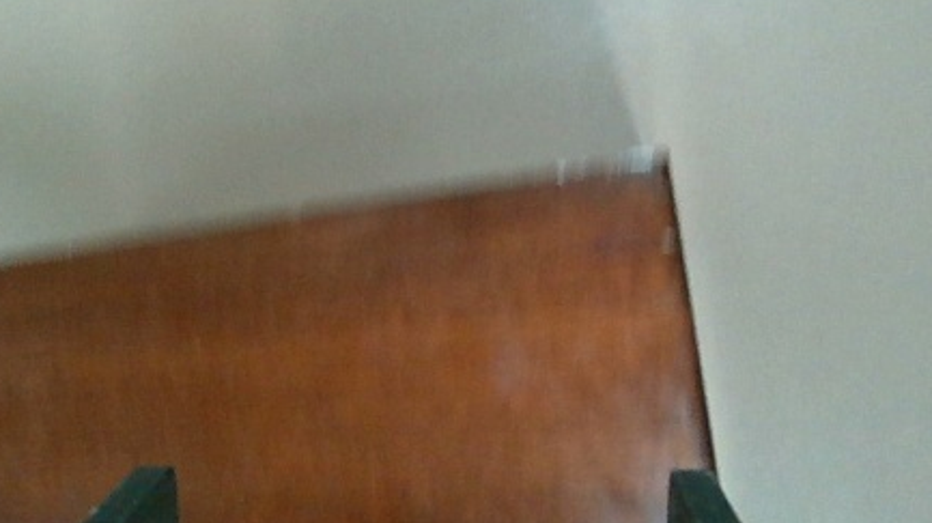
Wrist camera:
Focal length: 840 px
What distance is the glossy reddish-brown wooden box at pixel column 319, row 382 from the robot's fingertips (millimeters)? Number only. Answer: 98
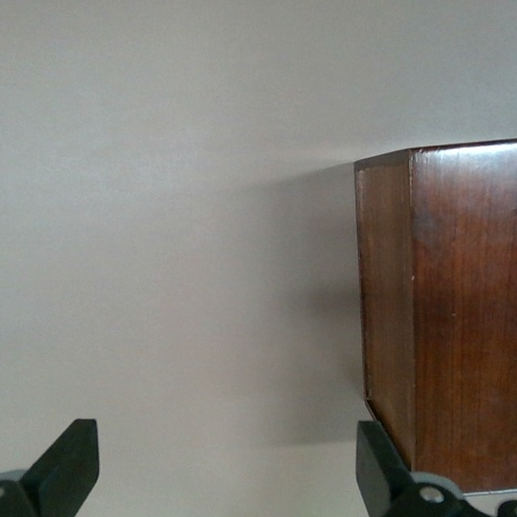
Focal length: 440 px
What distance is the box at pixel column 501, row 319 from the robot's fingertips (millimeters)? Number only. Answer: 341
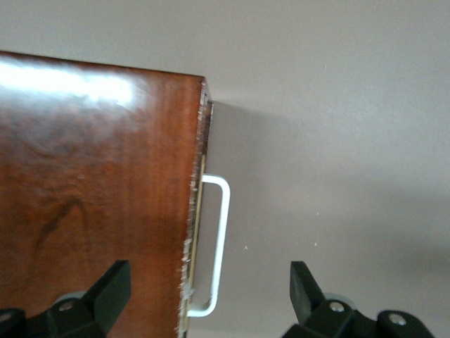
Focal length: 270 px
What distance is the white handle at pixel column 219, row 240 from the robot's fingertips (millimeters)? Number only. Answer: 304
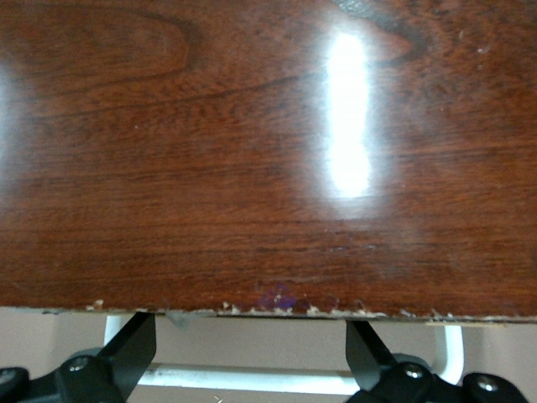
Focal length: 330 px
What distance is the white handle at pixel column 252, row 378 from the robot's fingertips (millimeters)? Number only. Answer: 23
